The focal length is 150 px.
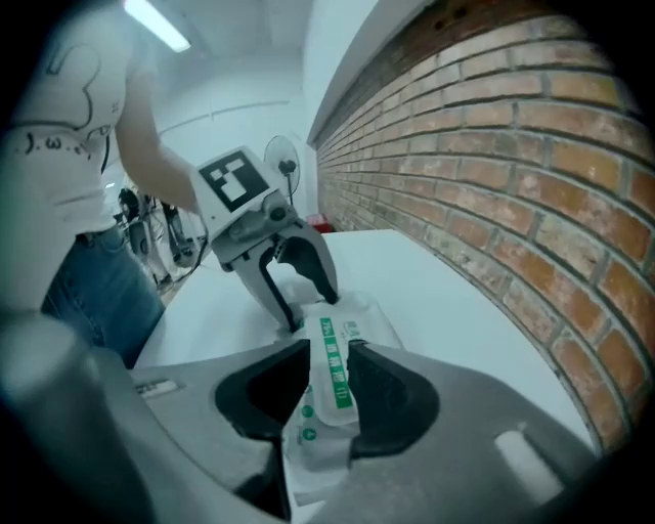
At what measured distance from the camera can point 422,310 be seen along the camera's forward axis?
8.60 inches

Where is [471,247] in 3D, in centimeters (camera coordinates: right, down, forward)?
(29.8, -3.3, 25.8)

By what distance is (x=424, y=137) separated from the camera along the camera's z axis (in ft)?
1.017

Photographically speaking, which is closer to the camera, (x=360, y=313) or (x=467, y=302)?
(x=360, y=313)

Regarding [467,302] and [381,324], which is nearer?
[381,324]

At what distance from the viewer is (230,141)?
5.632ft

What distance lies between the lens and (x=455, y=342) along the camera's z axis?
0.540 feet

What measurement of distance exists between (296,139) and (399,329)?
8.512ft

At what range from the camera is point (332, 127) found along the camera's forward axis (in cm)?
107.5

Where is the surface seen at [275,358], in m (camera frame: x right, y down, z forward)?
(-0.029, 0.052, 0.073)

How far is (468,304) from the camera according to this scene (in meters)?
0.218

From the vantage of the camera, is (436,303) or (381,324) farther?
(436,303)

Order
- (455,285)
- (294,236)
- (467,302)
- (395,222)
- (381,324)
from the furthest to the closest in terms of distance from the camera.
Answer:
(395,222)
(455,285)
(467,302)
(294,236)
(381,324)

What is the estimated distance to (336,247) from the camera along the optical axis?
408 millimetres

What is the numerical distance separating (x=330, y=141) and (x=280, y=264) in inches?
56.52

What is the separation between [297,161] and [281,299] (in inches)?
96.59

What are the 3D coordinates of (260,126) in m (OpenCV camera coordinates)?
(-1.006, -1.971, 1.692)

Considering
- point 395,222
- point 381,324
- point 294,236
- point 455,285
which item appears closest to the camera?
point 381,324

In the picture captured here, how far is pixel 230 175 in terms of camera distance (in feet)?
0.396

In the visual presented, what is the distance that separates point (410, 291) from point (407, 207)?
313 millimetres

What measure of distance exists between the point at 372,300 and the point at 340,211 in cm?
111.9

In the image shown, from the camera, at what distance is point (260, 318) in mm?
203

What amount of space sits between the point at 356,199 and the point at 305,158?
5.769 ft
